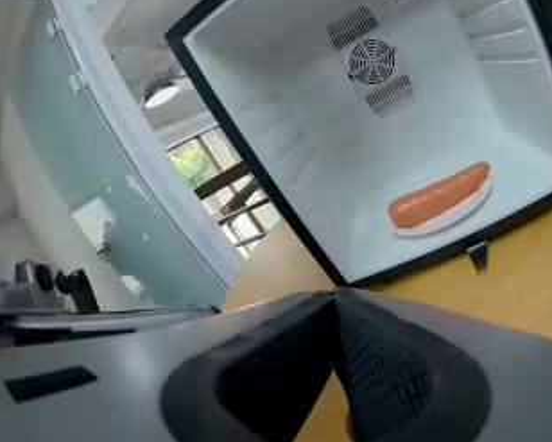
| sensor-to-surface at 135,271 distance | 177.1 centimetres |
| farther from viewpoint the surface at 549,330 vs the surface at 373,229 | the surface at 373,229 |
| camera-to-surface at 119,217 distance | 154.2 centimetres |
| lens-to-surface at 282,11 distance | 32.0 centimetres |
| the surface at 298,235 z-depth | 39.7 centimetres |
